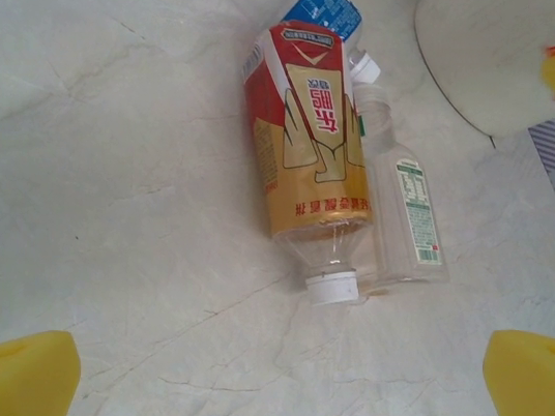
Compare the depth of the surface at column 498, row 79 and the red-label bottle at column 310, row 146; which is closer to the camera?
The red-label bottle at column 310, row 146
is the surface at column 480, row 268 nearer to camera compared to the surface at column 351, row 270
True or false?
False
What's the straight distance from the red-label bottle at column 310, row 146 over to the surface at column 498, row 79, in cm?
About 31.8 centimeters
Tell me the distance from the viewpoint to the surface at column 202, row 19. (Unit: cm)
About 30.3 centimeters
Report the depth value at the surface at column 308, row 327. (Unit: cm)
About 26.8 centimeters
